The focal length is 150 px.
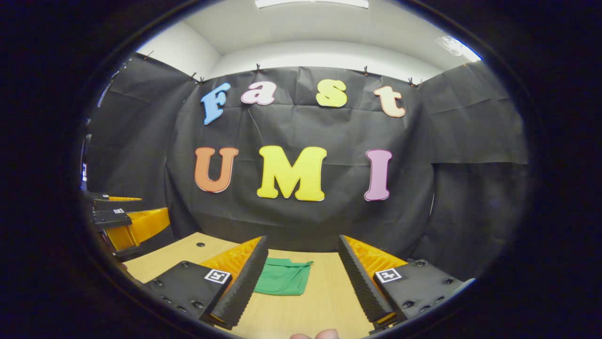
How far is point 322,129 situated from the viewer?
79.7 centimetres

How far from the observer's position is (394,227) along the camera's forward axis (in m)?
0.71

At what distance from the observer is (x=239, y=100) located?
2.695ft

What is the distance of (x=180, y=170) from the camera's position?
2.513 ft

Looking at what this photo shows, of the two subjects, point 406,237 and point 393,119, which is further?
point 393,119

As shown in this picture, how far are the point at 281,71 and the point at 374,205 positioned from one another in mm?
1163

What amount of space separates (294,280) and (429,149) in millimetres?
1159

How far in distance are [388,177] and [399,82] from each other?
38.70 inches

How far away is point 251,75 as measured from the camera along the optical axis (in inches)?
33.39

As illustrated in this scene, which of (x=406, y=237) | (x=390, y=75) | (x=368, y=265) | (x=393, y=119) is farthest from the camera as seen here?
(x=390, y=75)

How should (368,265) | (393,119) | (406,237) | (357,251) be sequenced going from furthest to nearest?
(393,119) → (406,237) → (357,251) → (368,265)

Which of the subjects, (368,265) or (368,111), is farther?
(368,111)

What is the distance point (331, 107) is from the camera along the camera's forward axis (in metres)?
0.82

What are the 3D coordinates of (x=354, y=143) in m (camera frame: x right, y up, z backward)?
(0.290, 0.186, -0.780)

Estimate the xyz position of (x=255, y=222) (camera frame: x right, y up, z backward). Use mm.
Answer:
(-250, -300, -753)

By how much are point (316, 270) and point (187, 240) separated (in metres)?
0.74

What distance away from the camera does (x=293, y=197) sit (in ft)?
2.48

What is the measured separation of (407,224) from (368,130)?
0.69 meters

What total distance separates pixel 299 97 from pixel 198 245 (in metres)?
1.16

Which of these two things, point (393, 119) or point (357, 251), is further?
point (393, 119)

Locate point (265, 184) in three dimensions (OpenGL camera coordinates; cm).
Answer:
(-18.7, -6.3, -76.1)

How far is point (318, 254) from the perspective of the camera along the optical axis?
2.377ft

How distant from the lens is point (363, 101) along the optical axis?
2.695 ft
